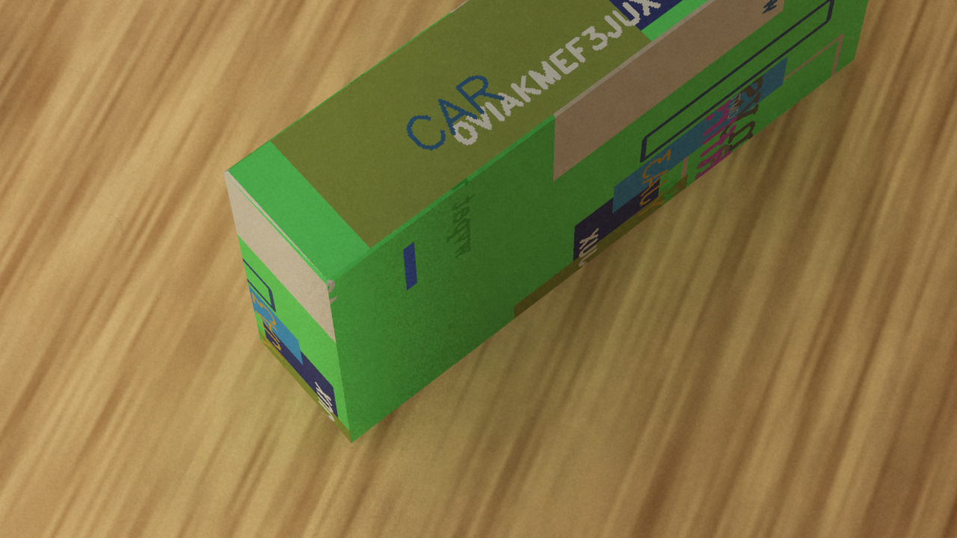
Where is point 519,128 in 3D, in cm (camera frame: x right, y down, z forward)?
(1.0, -3.5, 57.7)

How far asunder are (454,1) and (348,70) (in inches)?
1.57

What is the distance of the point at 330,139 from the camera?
0.577m

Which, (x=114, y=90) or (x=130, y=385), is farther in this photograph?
(x=114, y=90)

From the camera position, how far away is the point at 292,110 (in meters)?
0.693

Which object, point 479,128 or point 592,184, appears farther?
point 592,184

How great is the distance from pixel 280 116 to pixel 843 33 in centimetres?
16.6

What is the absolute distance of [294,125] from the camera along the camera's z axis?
579 millimetres

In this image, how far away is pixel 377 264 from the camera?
570 mm

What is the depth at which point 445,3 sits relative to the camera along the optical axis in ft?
2.330

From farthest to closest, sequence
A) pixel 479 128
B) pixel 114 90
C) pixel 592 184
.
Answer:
pixel 114 90 → pixel 592 184 → pixel 479 128

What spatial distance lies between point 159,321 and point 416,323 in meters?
0.088

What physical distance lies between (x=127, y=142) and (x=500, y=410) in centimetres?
13.9

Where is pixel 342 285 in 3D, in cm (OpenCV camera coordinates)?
(-3.3, 0.4, 56.5)

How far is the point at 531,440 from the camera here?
644 mm

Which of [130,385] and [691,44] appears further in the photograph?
[130,385]

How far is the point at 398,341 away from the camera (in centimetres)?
61.4

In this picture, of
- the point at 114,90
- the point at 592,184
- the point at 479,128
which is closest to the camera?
the point at 479,128

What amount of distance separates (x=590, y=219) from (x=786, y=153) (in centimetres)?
7.4

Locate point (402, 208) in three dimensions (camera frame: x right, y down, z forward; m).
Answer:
(-0.018, -0.015, 0.567)

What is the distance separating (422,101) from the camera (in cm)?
58.1

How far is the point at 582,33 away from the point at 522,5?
0.017 m

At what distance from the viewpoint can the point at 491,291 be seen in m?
0.634
